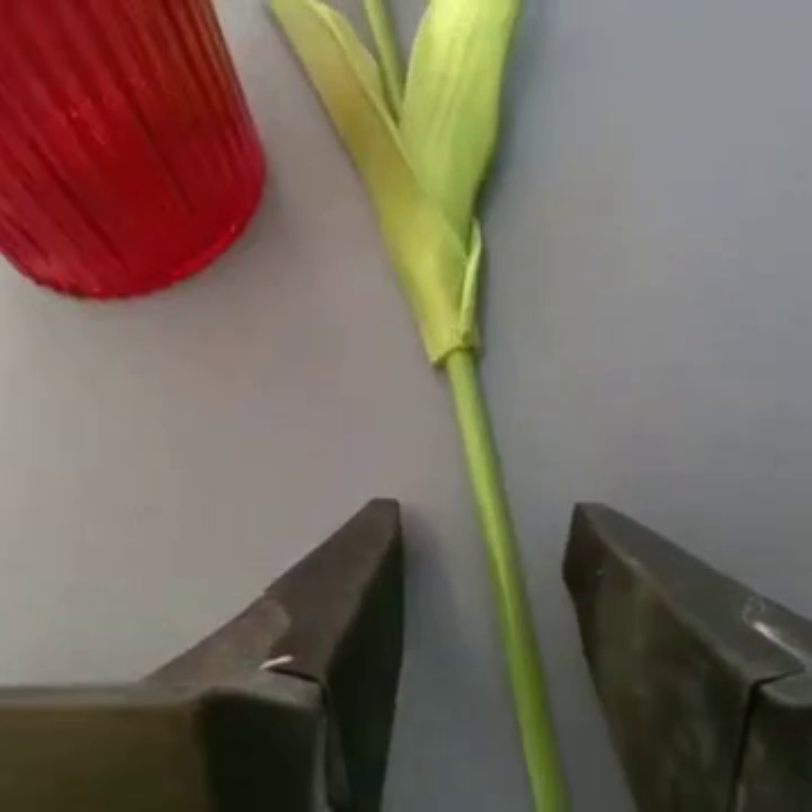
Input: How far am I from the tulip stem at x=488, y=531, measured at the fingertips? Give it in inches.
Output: 0.5
